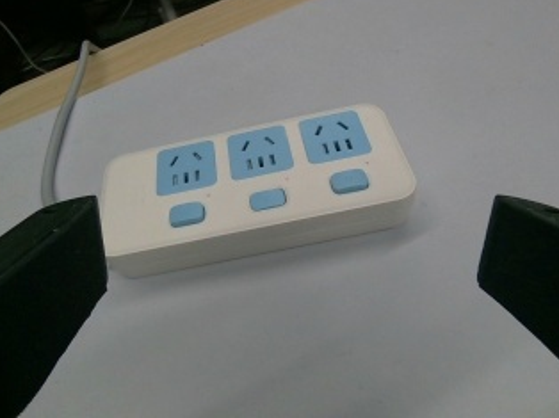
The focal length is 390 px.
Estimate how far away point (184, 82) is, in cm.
31.2
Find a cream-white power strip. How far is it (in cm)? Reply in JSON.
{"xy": [296, 182], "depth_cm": 20.0}
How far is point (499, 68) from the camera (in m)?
0.265
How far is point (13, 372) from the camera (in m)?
0.062
